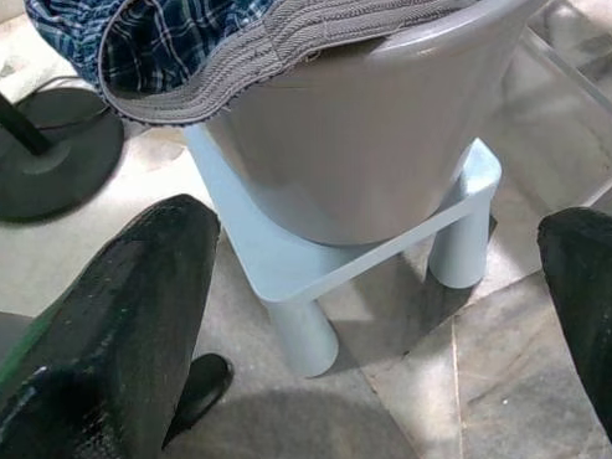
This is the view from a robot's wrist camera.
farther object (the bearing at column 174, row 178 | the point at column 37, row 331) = Not in frame
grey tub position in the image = column 438, row 104
